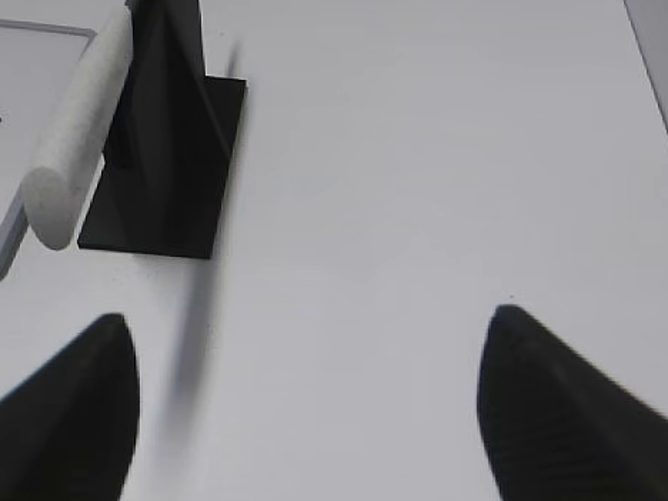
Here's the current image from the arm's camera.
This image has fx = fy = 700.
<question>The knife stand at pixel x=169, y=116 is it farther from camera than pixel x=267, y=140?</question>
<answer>No</answer>
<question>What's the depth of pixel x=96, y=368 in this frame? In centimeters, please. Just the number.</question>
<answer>9.8</answer>
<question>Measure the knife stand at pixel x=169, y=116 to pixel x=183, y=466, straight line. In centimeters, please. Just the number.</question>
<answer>18.7</answer>
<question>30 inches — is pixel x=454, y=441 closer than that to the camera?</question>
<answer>Yes</answer>
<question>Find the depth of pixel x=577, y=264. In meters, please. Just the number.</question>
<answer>0.430</answer>
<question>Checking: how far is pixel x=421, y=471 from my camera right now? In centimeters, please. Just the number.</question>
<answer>34.9</answer>
